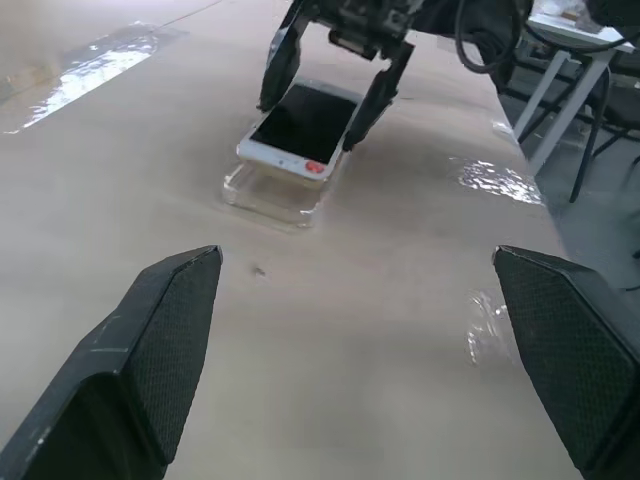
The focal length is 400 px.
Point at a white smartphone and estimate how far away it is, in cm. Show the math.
Pixel: (296, 139)
Edges: (266, 114), (343, 141)
Apparent size = sqrt((343 - 266)^2 + (141 - 114)^2) = 82 px
Physical size ≈ 5.2 cm
Depth = focal length * physical size / apparent size = 400 * 5.2 / 82 = 25.4 cm
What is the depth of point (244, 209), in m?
0.22
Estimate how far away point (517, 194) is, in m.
0.29
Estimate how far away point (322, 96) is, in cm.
27.3
